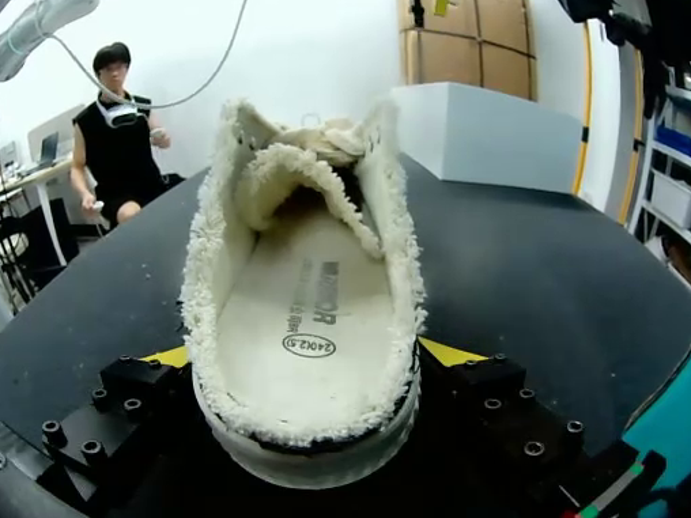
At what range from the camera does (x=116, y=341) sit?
0.365ft

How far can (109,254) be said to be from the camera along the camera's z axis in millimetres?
184

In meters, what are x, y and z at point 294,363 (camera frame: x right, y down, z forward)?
(-0.015, 0.032, 0.083)

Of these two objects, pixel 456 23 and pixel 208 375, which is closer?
pixel 208 375

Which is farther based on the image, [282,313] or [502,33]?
[502,33]

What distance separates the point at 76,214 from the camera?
1.65 meters

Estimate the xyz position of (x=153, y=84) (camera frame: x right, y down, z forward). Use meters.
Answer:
(-1.139, -1.048, 1.209)

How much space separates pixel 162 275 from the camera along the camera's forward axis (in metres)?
0.17

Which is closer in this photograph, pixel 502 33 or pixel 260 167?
pixel 260 167

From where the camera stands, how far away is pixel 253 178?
0.368 ft

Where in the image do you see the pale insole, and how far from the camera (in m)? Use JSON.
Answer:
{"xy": [312, 329], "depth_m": 0.098}

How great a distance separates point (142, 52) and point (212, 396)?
2020 mm

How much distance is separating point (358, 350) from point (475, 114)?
0.38 meters

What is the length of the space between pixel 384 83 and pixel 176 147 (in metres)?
1.28

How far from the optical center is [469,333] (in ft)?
0.45

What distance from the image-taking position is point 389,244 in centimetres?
9.9

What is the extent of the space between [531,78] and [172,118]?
2.13 metres

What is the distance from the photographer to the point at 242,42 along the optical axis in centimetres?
114.7
